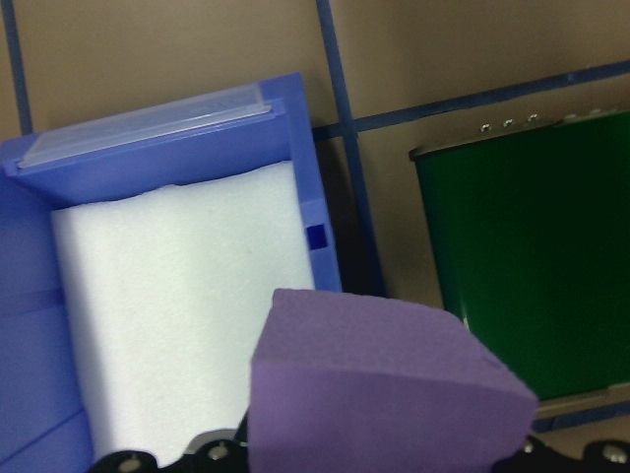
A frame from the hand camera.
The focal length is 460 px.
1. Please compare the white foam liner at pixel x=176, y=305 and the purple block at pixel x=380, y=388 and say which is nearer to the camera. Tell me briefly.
The nearer one is the purple block.
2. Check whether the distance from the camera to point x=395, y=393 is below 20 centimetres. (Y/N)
Y
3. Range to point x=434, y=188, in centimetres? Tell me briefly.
It's about 26.5 centimetres away.
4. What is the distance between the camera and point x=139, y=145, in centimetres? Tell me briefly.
Roughly 27.3 centimetres.
